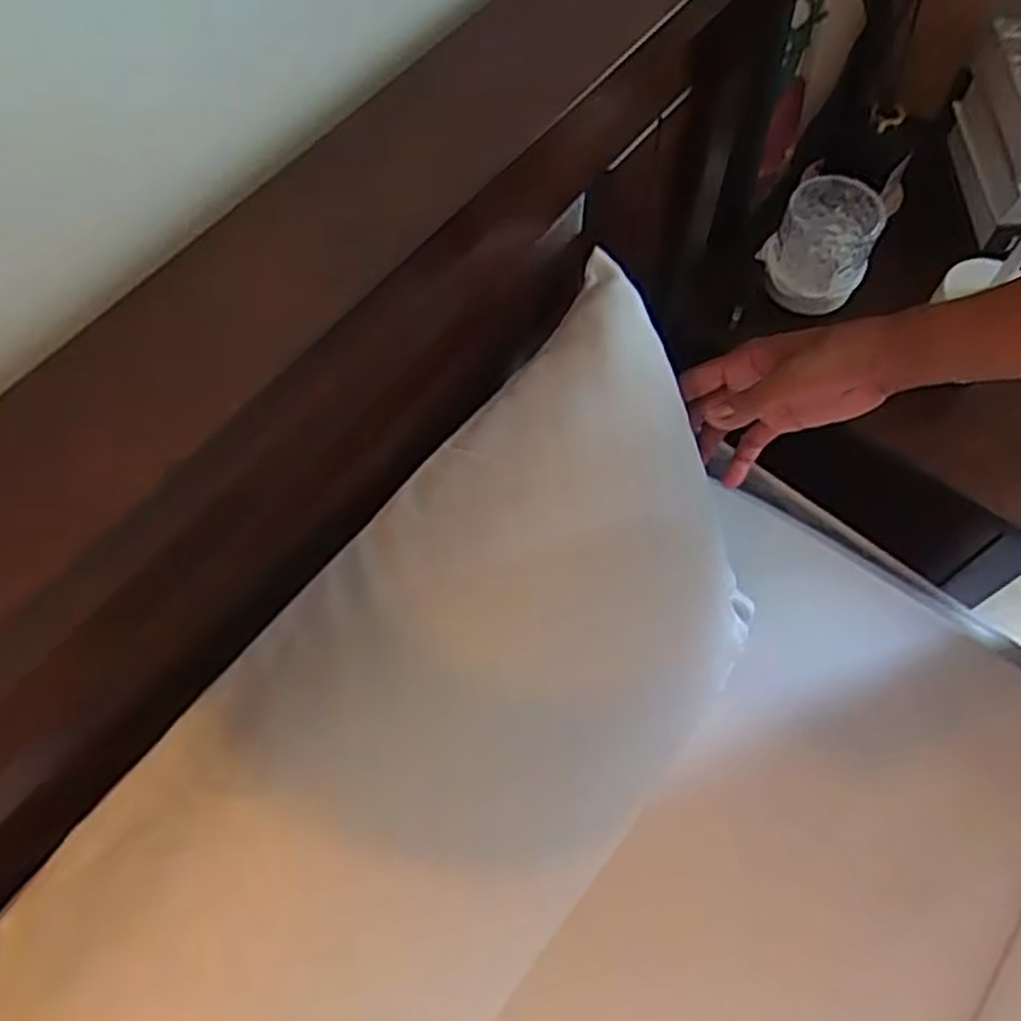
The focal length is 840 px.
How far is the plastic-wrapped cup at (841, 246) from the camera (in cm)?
76.0
